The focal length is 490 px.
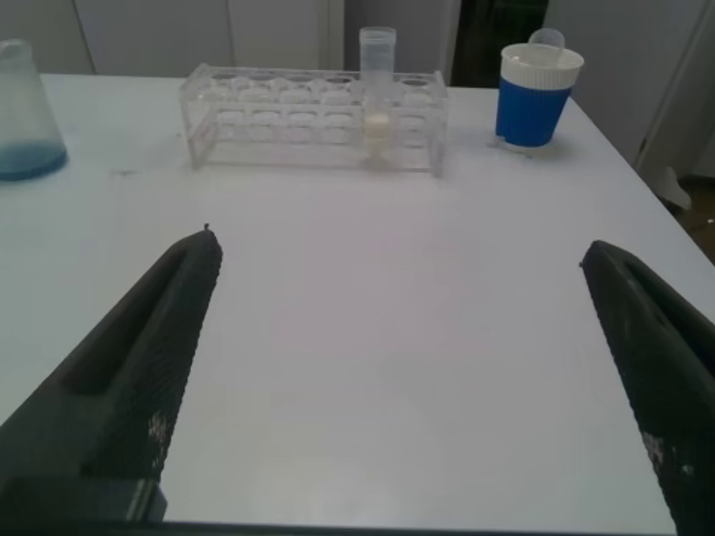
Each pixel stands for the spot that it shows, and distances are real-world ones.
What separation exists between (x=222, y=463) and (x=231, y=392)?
0.042 meters

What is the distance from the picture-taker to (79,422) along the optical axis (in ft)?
0.231

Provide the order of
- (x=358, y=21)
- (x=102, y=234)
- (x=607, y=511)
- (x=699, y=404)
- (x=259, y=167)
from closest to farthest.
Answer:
(x=699, y=404) → (x=607, y=511) → (x=102, y=234) → (x=259, y=167) → (x=358, y=21)

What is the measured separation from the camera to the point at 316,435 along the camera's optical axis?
0.818 feet

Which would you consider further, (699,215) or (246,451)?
(699,215)

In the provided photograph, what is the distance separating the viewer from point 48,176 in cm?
44.4

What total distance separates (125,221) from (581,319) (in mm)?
352

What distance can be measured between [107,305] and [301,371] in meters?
0.141

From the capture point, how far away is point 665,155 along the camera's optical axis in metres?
1.608

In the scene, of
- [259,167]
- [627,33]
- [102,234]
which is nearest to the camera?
[102,234]

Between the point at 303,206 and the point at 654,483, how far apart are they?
0.307 meters

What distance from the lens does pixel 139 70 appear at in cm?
134.5

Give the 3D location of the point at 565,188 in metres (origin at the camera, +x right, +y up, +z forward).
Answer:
(0.193, 0.074, 0.446)

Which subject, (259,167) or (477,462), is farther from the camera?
(259,167)

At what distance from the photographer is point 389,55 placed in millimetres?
415

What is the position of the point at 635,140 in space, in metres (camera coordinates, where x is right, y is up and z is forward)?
(0.876, 0.402, 1.511)

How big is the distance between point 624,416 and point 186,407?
0.239 m

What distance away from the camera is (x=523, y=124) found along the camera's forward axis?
1.590 ft

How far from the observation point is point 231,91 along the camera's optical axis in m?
0.449

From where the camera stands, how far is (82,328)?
30.1cm

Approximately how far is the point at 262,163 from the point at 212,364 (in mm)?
242

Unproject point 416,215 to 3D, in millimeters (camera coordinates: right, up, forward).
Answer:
(49, 44, 407)

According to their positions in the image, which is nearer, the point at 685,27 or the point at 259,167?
the point at 259,167
